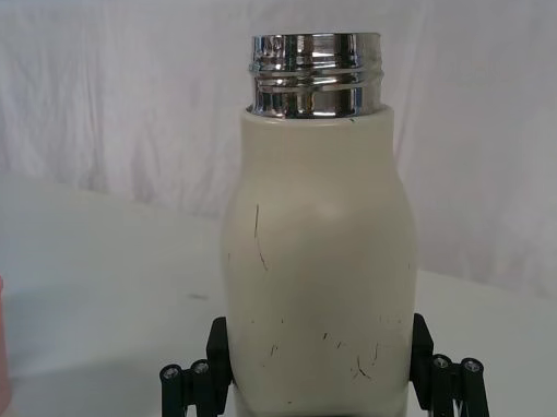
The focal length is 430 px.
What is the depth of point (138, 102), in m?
0.674
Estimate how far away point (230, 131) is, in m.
0.607
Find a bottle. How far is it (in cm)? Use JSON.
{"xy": [318, 242], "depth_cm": 11.8}
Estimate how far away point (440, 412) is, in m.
0.136
